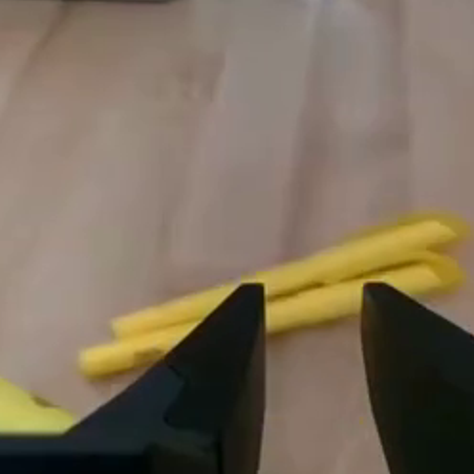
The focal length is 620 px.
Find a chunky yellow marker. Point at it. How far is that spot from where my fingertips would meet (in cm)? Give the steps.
Where the fingertips would meet: pixel (318, 317), depth ~ 11.0 cm
Chunky yellow marker: pixel (377, 249), depth ~ 22.6 cm
Forward = object depth - fingertip depth = 22.6 - 11.0 = 11.6 cm
Right of the fingertips ~ 3.2 cm
Down from the fingertips ~ -0.4 cm
Straight-line distance = sqrt(forward**2 + right**2 + down**2) = sqrt(11.6**2 + 3.2**2 + (-0.4)**2) = 12.0 cm
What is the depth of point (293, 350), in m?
0.213
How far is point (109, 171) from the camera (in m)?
0.260
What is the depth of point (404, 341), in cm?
8.2
